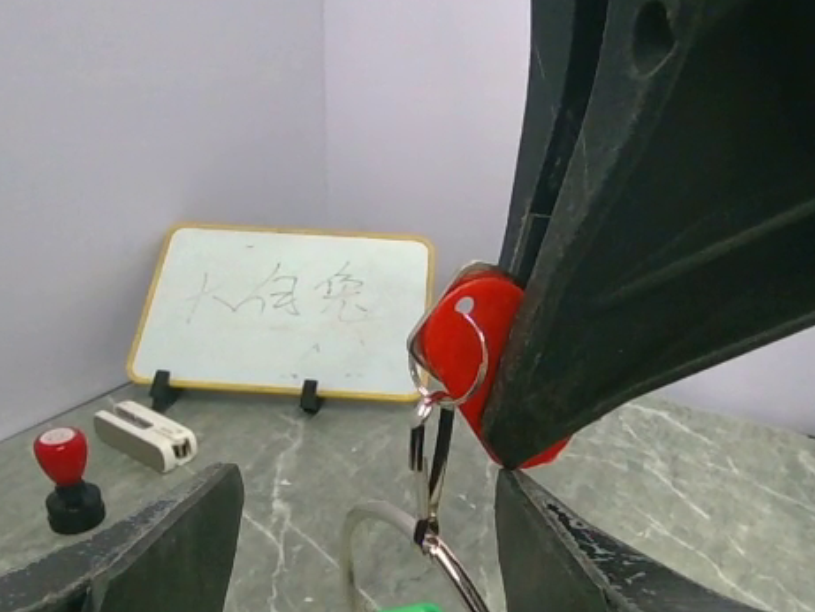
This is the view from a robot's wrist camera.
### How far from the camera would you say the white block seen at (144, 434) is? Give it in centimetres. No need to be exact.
59

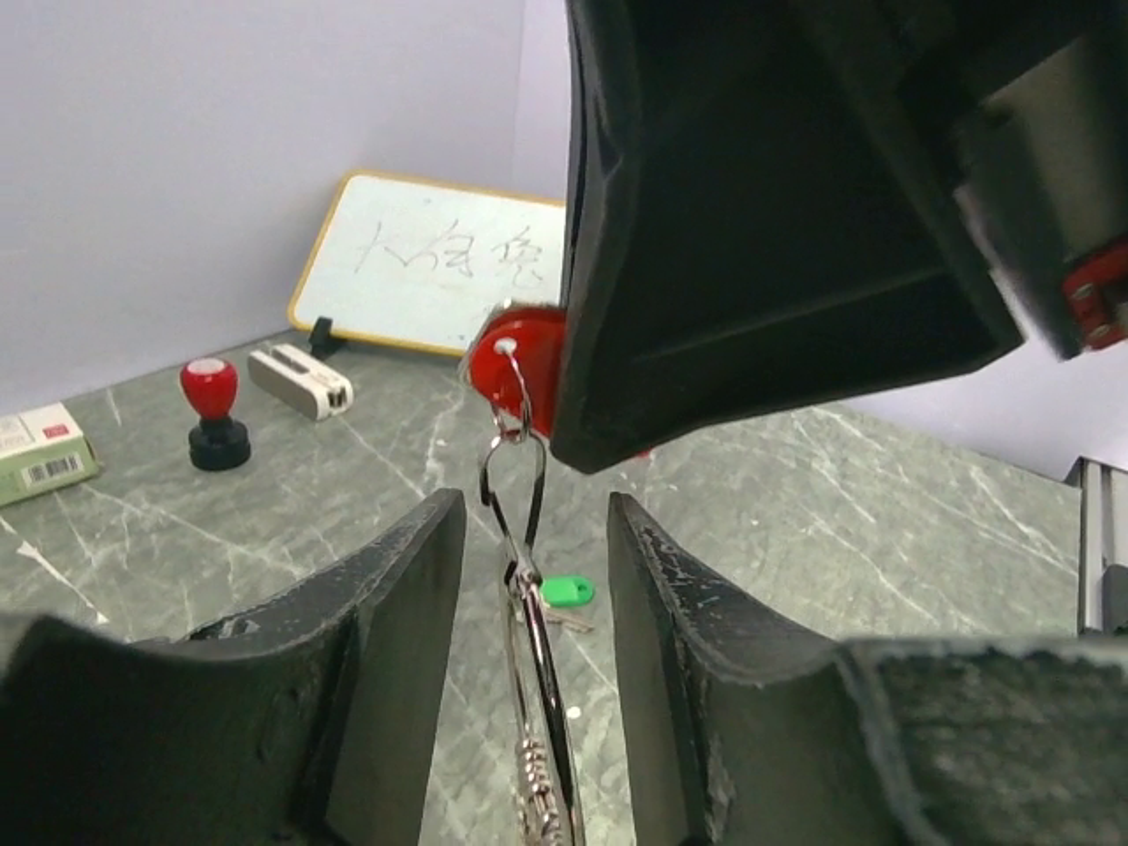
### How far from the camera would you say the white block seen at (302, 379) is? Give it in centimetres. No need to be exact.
57

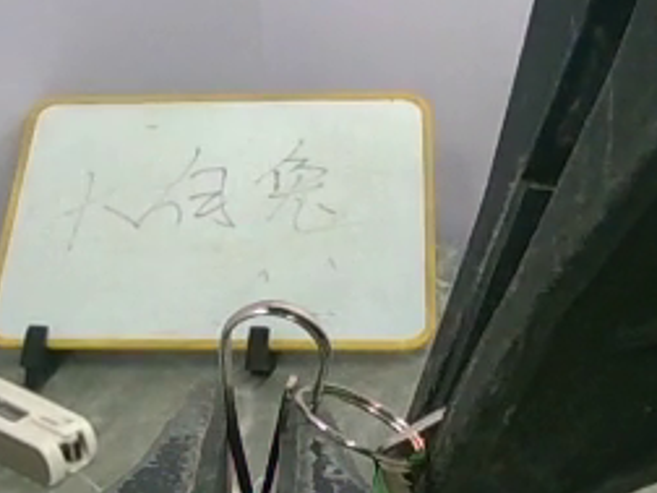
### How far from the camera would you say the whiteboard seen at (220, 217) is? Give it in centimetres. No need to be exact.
71

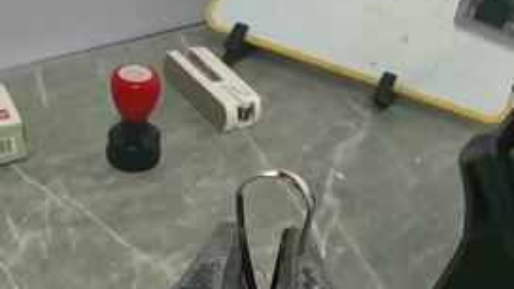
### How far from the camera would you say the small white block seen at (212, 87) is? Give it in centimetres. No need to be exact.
62

